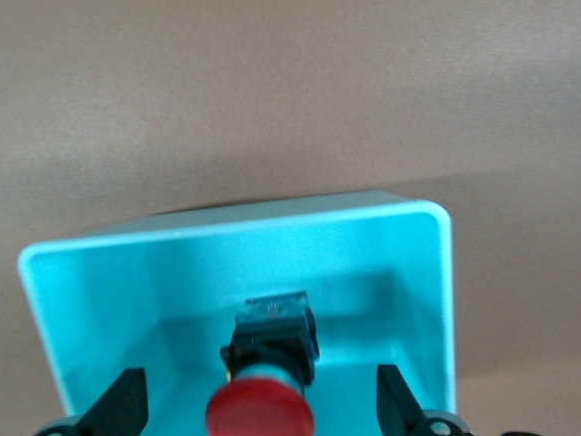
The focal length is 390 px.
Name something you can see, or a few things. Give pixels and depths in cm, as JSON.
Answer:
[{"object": "cyan box", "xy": [436, 284], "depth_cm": 12.9}, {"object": "red button", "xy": [260, 423], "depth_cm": 12.7}]

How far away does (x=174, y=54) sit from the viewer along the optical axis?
0.180 m

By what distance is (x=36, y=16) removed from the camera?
181mm

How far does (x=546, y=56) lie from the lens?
0.170 m

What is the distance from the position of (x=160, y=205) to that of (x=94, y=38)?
0.083 m

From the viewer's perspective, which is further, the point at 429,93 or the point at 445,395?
the point at 429,93

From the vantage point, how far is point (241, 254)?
19.9cm

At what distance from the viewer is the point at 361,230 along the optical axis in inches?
7.47

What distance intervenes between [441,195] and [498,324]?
0.076 meters

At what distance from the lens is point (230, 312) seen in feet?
0.679

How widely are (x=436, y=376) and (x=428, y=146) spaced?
0.330ft

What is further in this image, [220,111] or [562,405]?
[562,405]

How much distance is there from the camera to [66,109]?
7.45 inches

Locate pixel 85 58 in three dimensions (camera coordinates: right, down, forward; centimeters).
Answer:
(-9.6, -7.5, 18.4)

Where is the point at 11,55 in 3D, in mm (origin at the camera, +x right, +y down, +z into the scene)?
(-133, -77, 186)

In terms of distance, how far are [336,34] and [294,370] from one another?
14.2cm

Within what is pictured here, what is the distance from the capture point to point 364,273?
19.6 cm
